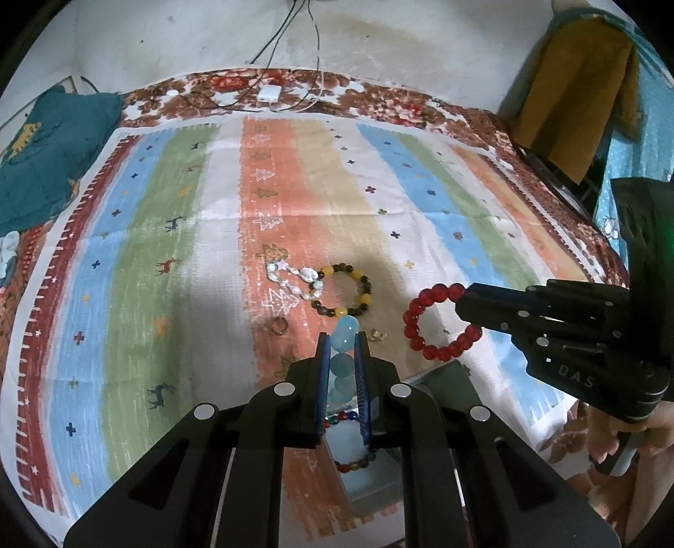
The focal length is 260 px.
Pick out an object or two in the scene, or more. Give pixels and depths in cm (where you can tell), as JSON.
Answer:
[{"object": "pale blue bead bracelet", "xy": [346, 331]}, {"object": "mustard cloth", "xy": [577, 93]}, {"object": "teal cushion", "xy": [46, 160]}, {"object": "striped cloth", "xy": [177, 219], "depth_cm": 32.3}, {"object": "multicoloured bracelet", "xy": [353, 464]}]

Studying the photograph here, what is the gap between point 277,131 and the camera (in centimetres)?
53.8

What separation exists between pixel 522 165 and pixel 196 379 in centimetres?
132.9

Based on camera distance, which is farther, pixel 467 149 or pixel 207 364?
pixel 467 149

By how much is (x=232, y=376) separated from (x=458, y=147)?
965mm

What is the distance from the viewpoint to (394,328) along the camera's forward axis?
302 millimetres

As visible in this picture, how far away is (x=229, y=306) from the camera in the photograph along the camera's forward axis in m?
0.269

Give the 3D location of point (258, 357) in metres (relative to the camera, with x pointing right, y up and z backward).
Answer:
(-0.084, -0.079, -0.243)

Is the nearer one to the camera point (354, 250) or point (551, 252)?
point (354, 250)

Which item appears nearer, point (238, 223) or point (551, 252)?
point (238, 223)

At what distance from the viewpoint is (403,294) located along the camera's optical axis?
336 millimetres

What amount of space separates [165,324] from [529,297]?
1.087 feet

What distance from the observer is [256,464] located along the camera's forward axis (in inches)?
1.86

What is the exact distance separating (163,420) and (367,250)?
333 millimetres

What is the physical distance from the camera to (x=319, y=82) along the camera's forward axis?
2.431 feet

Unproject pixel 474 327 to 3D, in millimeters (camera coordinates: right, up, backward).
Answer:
(88, -33, -154)

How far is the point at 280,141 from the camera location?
0.515 meters

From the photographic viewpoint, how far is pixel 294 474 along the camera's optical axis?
181 millimetres
